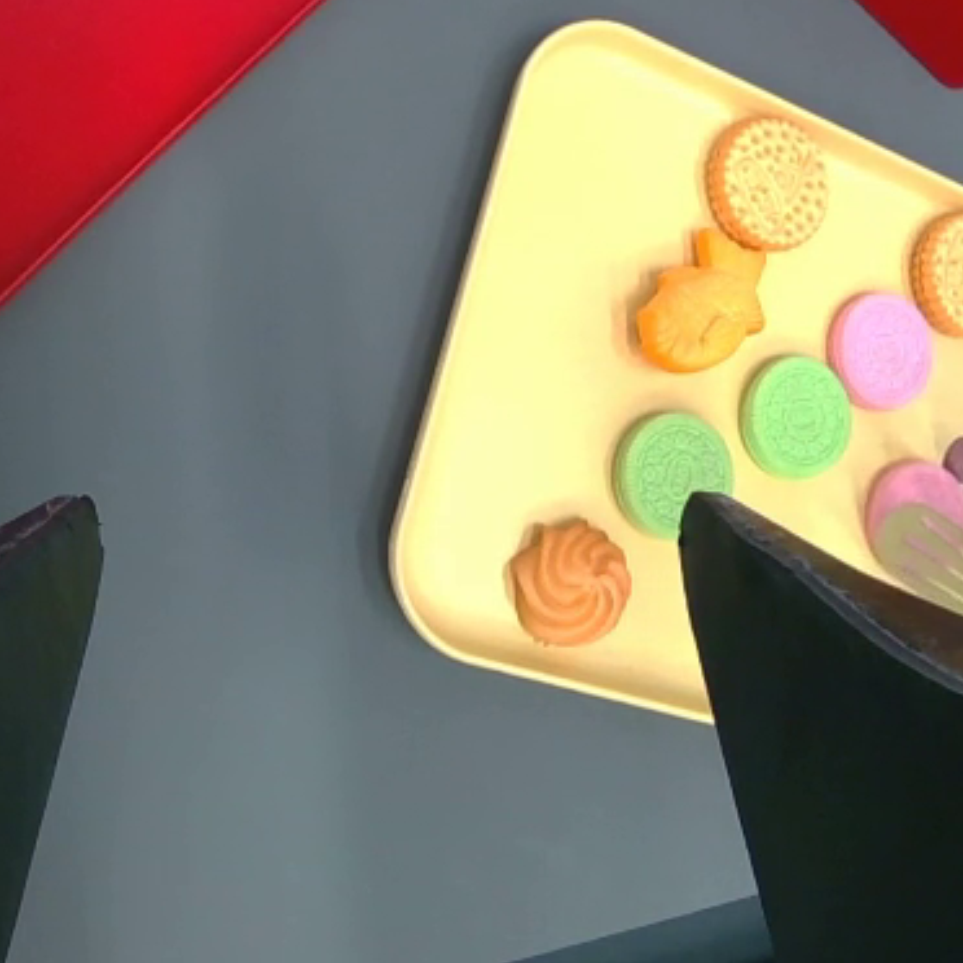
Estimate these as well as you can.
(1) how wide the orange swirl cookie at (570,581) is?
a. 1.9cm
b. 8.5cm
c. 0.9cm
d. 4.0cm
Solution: d
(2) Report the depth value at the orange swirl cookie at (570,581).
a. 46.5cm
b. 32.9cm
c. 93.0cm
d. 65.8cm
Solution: b
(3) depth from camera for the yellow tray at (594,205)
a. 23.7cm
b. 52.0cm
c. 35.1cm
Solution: c
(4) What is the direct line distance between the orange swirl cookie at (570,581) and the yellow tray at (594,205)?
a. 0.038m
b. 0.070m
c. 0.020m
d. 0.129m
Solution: d
